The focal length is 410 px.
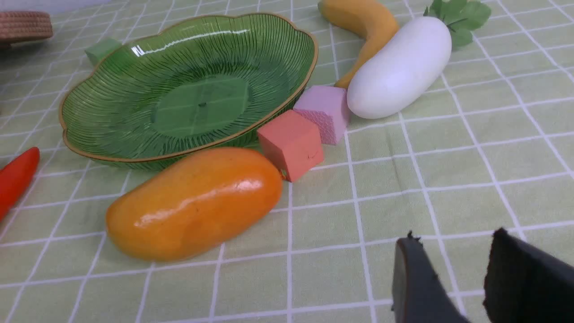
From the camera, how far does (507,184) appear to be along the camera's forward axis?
0.28m

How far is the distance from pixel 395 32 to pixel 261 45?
14.8cm

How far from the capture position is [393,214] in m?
0.28

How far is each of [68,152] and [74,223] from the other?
0.351ft

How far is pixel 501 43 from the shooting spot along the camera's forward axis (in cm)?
40.1

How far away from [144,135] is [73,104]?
0.256ft

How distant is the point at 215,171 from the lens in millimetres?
260

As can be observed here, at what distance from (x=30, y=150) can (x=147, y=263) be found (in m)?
0.20

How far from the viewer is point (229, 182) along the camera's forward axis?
257 millimetres

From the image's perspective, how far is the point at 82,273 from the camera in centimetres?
29.0

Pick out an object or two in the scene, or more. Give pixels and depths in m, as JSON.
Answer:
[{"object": "mango", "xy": [194, 203], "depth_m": 0.252}]

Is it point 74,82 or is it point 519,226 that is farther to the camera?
point 74,82

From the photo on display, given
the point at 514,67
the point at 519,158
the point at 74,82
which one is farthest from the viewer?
the point at 74,82

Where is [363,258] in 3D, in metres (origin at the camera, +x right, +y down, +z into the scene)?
(0.043, 0.057, 0.256)

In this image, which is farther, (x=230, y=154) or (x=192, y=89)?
(x=192, y=89)

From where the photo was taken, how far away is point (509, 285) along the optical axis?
3.78 inches

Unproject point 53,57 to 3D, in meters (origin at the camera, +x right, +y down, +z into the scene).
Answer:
(-0.351, -0.161, 0.591)

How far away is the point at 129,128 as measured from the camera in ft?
1.35
